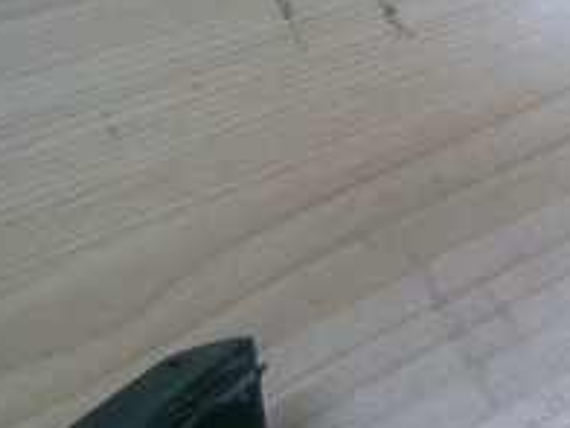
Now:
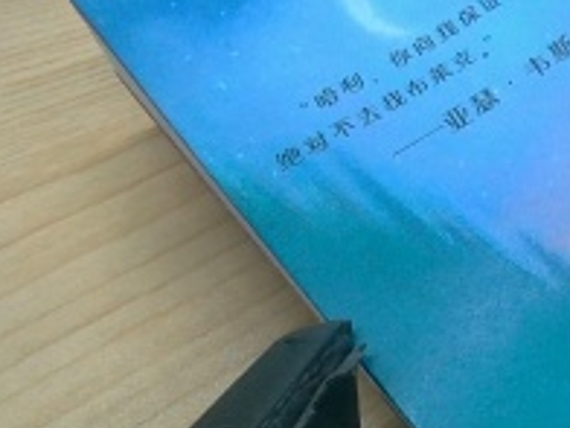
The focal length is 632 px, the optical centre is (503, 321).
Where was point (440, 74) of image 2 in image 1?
out of view
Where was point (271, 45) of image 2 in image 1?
out of view
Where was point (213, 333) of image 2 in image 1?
out of view
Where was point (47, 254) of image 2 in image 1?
out of view
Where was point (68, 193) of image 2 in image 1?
out of view
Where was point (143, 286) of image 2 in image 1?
out of view
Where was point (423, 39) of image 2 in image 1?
out of view
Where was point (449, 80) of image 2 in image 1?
out of view
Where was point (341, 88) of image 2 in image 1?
out of view
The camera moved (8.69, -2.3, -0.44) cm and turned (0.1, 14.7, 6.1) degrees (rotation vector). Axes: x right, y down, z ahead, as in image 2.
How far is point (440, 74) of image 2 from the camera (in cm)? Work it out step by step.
Same point in image 1: out of view, so can't triangulate
Estimated depth ≈ 11.7 cm
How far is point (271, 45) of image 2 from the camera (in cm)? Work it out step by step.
Same point in image 1: out of view, so can't triangulate
Estimated depth ≈ 11.3 cm
